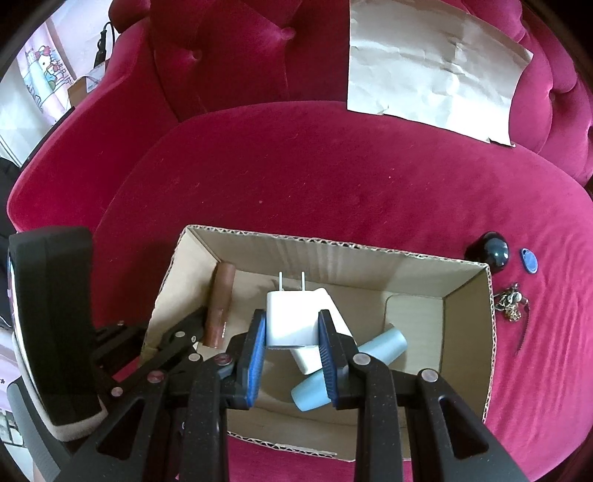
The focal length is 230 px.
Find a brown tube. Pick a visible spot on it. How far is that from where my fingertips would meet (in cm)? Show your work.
Where the fingertips would meet: at (294, 318), depth ≈ 12.9 cm
Brown tube: at (221, 300), depth ≈ 17.8 cm
Ahead = object depth − fingertip depth = 17.8 − 12.9 = 4.9 cm
Right of the fingertips ≈ -6.0 cm
Down from the fingertips ≈ 0.0 cm
Straight-line distance = √(ahead² + right² + down²) = √(4.9² + (-6.0)² + 0.0²) = 7.7 cm
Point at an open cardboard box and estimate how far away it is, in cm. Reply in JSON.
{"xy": [468, 323], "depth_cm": 11.8}
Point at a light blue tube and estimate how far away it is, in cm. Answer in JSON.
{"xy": [382, 347], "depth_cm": 13.9}
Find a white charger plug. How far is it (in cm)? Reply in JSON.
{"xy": [287, 319], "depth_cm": 11.5}
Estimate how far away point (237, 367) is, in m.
0.077
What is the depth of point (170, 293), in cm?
14.7
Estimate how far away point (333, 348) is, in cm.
8.9
